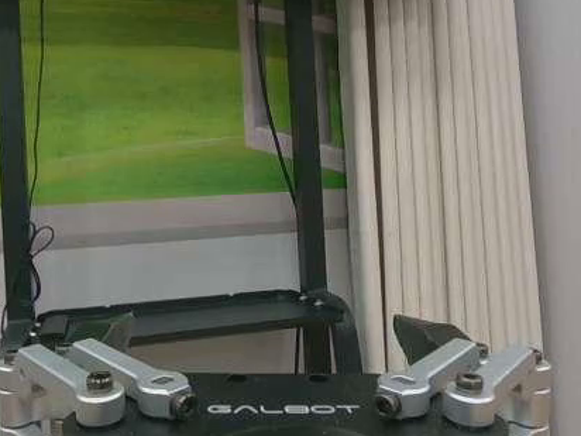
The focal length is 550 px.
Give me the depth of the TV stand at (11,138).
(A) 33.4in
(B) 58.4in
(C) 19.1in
(A) 33.4in
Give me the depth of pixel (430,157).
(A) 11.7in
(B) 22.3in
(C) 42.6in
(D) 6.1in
(C) 42.6in
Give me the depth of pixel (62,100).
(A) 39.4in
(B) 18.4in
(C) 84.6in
(A) 39.4in
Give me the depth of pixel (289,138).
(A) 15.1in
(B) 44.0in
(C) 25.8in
(B) 44.0in
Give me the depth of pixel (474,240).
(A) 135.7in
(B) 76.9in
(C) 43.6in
(C) 43.6in
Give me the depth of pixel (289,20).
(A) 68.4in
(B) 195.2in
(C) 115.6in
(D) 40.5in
(D) 40.5in
